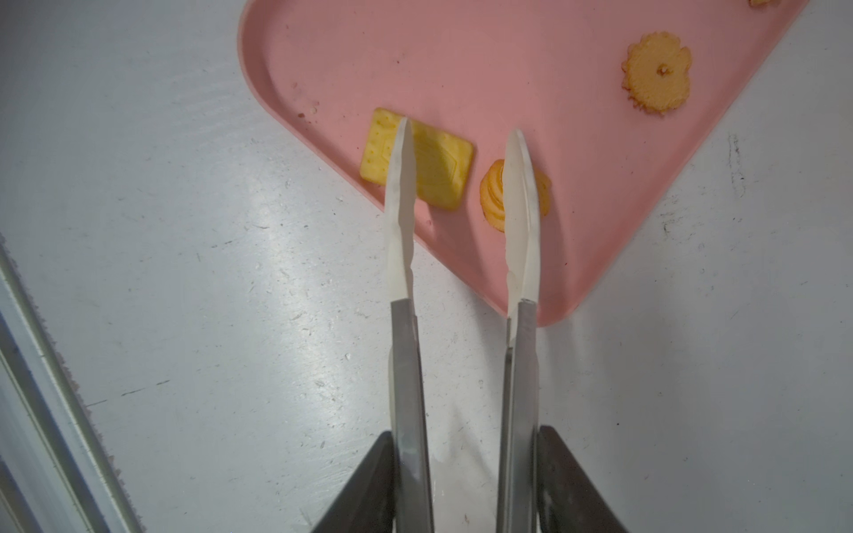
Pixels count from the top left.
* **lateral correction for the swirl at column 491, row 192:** Right by 2.0 centimeters.
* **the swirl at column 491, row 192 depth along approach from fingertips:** 10.5 centimeters.
